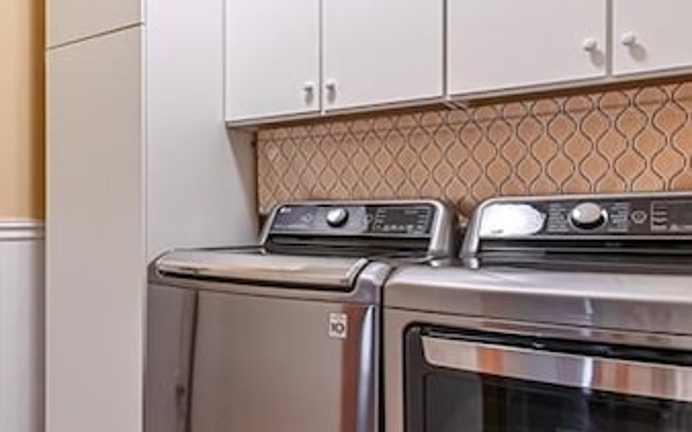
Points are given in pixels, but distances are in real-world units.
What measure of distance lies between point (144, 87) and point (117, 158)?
212mm

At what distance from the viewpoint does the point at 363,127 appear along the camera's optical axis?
2.01 metres

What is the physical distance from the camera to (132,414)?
165 centimetres

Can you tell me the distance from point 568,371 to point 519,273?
0.70 ft

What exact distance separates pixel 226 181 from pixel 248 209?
0.17 m

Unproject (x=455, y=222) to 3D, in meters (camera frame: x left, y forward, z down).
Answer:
(-0.28, 1.75, 0.02)

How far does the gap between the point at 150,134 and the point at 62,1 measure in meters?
0.58

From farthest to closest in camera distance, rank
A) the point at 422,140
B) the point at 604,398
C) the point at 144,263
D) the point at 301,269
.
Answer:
the point at 422,140
the point at 144,263
the point at 301,269
the point at 604,398

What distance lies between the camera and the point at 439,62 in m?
1.62

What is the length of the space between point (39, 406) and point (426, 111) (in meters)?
1.57

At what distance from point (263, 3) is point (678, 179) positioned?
117 centimetres

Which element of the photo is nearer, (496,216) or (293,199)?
(496,216)

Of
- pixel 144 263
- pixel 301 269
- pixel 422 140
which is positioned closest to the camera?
pixel 301 269

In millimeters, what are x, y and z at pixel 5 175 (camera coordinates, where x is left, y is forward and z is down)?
(1086, 1848, -133)

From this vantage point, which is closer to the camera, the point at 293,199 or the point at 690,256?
the point at 690,256

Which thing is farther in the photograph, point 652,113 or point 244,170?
point 244,170

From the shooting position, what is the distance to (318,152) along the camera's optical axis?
6.77 ft

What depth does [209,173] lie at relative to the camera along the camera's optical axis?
188cm

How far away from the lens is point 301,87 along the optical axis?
1786 mm

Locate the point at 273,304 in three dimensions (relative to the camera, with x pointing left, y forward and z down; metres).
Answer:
(0.17, 1.38, 0.20)

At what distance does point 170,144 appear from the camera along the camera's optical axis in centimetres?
172

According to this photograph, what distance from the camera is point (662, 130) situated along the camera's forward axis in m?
1.65

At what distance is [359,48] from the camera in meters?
1.71
